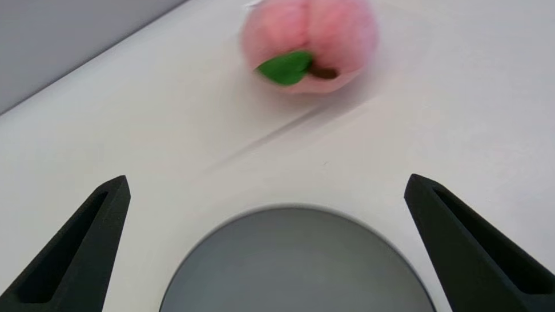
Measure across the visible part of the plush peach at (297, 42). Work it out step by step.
True size ≈ 11.5 cm
Edges: (241, 42), (377, 42)
Size in pixels = 377 − 241 = 136 px
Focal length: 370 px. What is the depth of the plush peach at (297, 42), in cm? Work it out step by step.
Distance from the camera = focal length × true size / size in pixels = 370 × 11.5 / 136 = 31.3 cm
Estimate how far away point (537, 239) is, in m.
0.278
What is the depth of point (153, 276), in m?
0.355
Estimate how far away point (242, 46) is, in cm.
31.5
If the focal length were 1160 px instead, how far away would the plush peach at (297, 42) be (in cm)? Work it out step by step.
Distance from the camera = focal length × true size / size in pixels = 1160 × 11.5 / 136 = 98.1 cm
